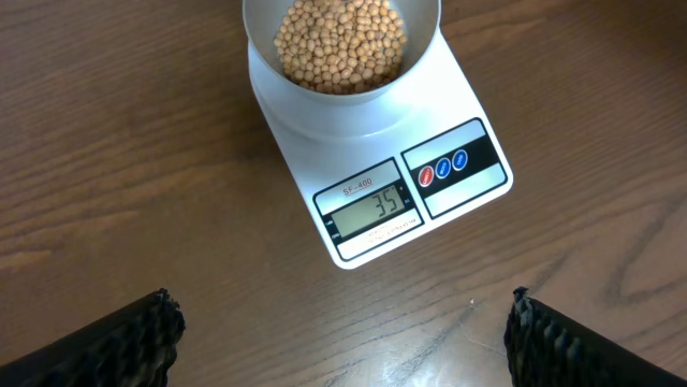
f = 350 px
Query: depth of the point at x=121, y=298
Measure in inches. Just the number.
Result: 10.4
Query: Is the grey LCD more distant from the camera than 7 inches? (yes/no)
Answer none if you can't see it.
Result: Yes
Query: Does the gap between the lens and the scale @ x=306, y=161 exceed 22 inches? (yes/no)
Answer none if you can't see it.
Result: No
Query: Find the soybeans. Give the pixel, then the depth in inches. Answer none if you can't see it.
Result: x=342, y=43, 9.2 inches
